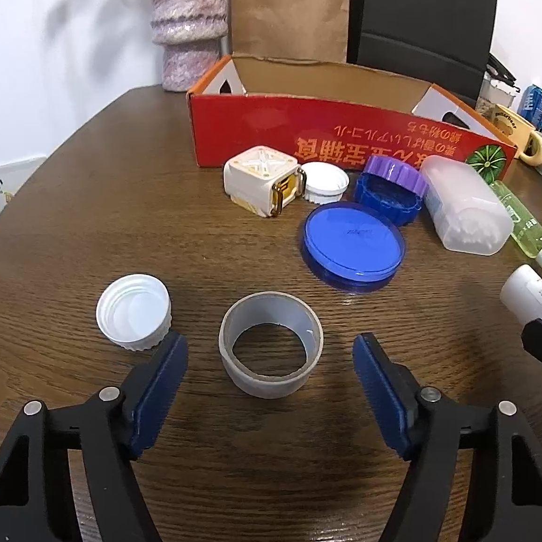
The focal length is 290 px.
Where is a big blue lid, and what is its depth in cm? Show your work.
Pixel: (353, 247)
Endpoints: (309, 213), (394, 272)
Apparent size = sqrt((394 - 309)**2 + (272 - 213)**2) = 103 px
True size ~ 6.4 cm
Distance = focal length * true size / apparent size = 290 * 6.4 / 103 = 18.0 cm
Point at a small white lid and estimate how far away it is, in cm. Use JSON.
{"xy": [325, 183], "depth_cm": 20.8}
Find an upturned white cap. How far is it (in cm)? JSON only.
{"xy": [133, 319], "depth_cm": 12.7}
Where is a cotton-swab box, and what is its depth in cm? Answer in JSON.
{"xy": [466, 211], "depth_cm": 16.6}
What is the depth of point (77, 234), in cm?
18.7
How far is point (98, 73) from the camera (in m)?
0.454
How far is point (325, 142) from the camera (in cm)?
22.1
